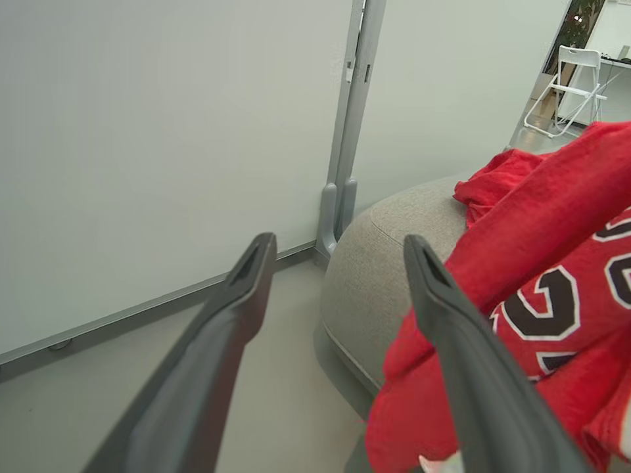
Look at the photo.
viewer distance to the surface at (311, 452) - 498 millimeters
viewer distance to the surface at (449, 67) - 811 millimeters
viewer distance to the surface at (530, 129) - 3303 millimeters
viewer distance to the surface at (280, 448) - 498 millimeters
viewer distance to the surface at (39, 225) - 433 millimeters
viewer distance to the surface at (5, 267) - 431 millimeters
